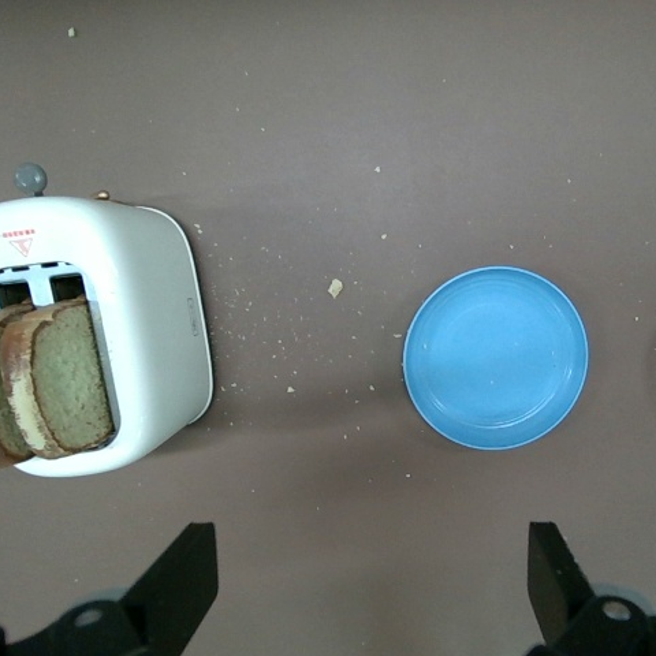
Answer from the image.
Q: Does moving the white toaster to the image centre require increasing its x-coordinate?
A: yes
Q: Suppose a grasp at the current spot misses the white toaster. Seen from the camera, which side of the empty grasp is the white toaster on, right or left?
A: left
